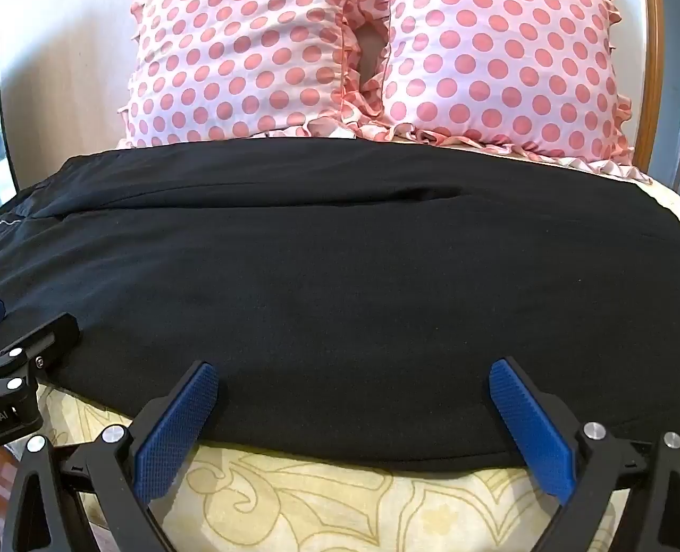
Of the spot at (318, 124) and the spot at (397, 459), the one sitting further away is the spot at (318, 124).
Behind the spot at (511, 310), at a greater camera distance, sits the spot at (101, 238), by 2.9 inches.
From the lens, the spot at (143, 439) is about 2.6 inches away.
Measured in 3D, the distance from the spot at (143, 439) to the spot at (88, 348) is 3.7 inches.
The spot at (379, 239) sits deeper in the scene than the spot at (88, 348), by 2.5 inches.
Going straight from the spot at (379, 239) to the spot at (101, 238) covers 8.4 inches.
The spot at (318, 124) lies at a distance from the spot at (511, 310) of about 14.7 inches.
